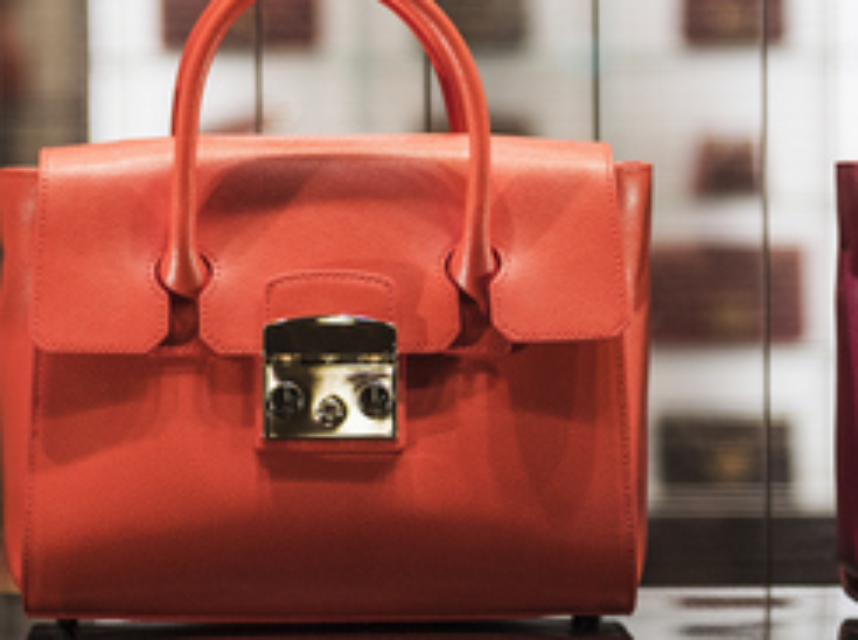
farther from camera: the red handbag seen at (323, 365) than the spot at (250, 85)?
No
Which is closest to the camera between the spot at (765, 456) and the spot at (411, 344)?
The spot at (411, 344)
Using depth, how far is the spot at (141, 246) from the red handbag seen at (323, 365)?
0.088 meters
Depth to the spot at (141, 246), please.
0.841 meters
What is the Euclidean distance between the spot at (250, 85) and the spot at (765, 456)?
0.339 meters
